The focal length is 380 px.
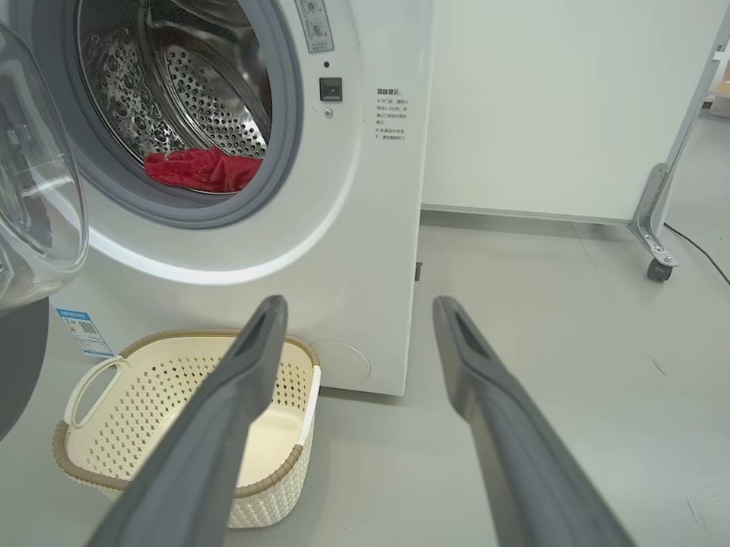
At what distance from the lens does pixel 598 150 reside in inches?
34.91

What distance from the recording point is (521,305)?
79.8 centimetres

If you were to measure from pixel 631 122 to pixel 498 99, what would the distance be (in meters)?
0.29

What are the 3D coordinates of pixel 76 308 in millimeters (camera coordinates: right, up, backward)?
(-446, -54, -545)

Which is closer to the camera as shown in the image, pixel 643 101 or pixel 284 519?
pixel 284 519

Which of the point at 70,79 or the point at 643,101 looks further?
the point at 643,101

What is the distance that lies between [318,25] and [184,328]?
43.0cm

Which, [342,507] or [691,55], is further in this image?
[691,55]

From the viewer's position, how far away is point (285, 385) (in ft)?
1.79

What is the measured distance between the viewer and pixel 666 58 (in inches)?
29.71

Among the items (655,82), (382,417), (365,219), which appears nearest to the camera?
(365,219)

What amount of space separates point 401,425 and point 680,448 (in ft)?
1.30

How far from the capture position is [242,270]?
475mm

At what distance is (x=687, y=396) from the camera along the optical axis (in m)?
0.62

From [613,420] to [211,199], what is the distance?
2.175 feet

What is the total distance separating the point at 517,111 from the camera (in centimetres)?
86.0

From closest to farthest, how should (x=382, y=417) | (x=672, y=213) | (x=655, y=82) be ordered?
(x=382, y=417) → (x=655, y=82) → (x=672, y=213)

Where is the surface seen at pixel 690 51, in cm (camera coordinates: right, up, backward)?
(64.5, 44.2, -74.1)

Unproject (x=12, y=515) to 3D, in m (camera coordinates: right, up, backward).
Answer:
(-0.449, -0.310, -0.428)

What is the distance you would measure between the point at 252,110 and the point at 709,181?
1626 millimetres

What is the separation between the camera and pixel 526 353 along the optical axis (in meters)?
0.68

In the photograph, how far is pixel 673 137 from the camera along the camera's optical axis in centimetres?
84.4

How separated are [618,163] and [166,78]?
999 mm
